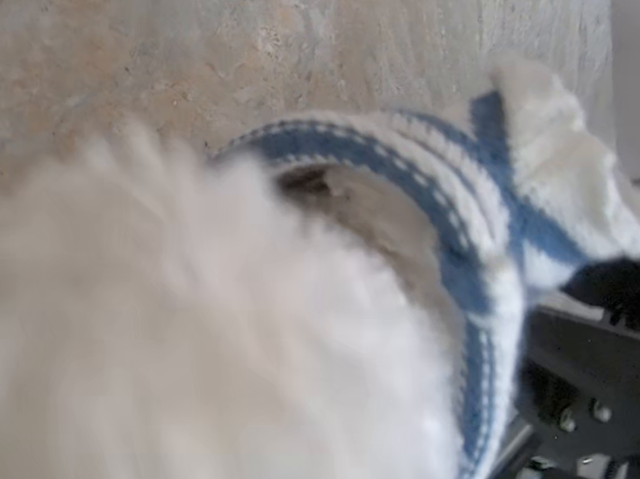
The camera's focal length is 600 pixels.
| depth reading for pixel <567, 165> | 14cm |
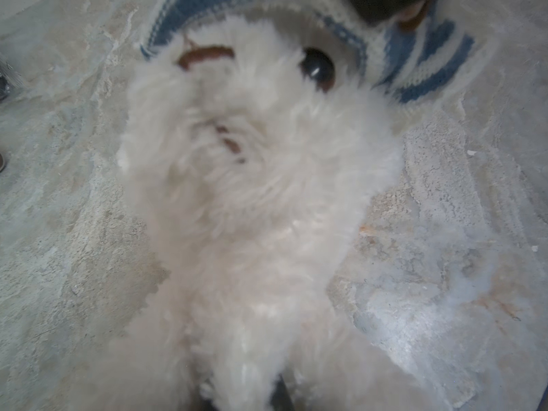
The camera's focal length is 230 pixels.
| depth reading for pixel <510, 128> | 24cm |
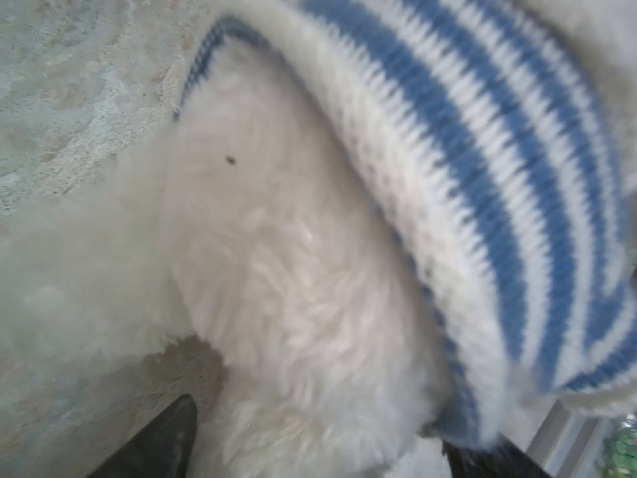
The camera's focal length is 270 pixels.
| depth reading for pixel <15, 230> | 15cm |
